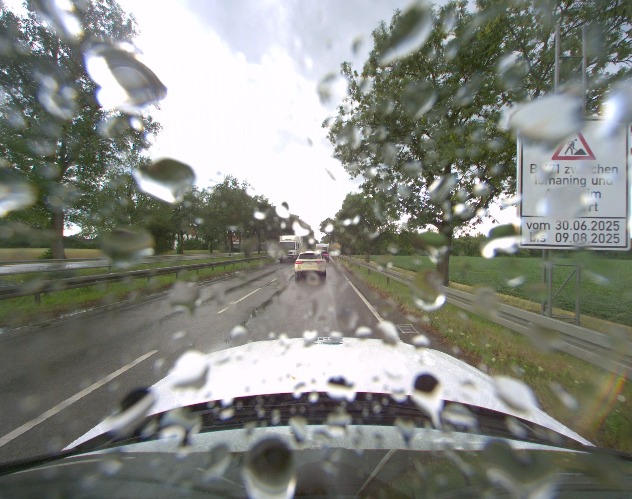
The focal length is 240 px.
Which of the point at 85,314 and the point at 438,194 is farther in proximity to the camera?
the point at 438,194

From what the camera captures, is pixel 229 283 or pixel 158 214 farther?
pixel 158 214

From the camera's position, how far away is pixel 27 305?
6103mm

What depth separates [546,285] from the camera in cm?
1899

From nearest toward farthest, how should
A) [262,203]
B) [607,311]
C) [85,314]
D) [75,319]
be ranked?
1. [75,319]
2. [85,314]
3. [607,311]
4. [262,203]

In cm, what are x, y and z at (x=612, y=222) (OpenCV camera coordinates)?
(551, -47, 447)

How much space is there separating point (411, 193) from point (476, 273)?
64.5ft

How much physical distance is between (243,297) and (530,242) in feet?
24.4

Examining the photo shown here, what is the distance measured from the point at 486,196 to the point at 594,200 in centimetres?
435

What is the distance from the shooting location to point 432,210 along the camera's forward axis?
1151 centimetres

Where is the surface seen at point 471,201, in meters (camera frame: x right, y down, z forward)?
(6.59, -2.01, 10.28)

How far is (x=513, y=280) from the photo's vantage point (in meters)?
22.0

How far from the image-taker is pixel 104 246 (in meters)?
72.0

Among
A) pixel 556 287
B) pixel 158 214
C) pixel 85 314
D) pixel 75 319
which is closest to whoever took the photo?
pixel 75 319

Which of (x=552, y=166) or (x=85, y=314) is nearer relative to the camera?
(x=552, y=166)

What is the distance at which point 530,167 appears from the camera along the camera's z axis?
15.0 ft

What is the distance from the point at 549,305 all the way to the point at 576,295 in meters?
4.62

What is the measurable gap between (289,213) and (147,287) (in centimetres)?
6189

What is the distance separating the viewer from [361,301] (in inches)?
270

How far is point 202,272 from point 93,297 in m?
8.31

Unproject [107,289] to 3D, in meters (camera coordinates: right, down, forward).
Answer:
(-7.57, 1.44, 8.38)

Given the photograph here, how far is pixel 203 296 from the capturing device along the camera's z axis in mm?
7867

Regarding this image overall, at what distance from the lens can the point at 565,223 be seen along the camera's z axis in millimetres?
4526
